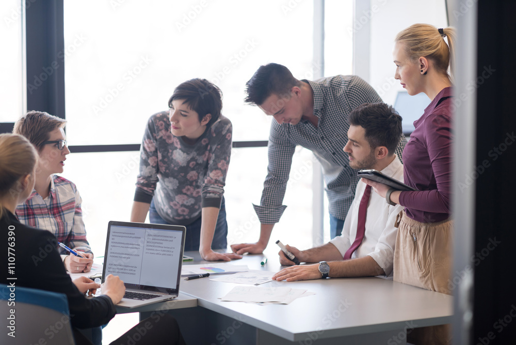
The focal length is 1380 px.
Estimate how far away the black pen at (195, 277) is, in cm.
552.4
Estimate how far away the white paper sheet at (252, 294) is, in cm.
523.9
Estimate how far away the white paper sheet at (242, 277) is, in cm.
551.4
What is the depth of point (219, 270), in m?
5.691
